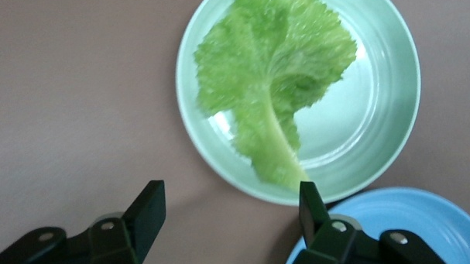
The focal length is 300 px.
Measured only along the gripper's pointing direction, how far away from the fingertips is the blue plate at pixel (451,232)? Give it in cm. 8.7 centimeters.
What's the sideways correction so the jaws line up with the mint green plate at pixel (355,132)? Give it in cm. Right 10.2 centimeters.
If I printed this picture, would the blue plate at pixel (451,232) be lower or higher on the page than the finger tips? Lower.
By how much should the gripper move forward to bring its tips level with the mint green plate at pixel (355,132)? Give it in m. 0.100 meters.
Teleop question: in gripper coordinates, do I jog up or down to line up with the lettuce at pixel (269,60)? Up.
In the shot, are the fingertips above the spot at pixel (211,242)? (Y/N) Y.
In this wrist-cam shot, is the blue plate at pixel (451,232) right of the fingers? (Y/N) Y.
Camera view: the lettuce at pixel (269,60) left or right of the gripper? Right.
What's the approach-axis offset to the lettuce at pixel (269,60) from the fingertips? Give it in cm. 8.6 centimeters.
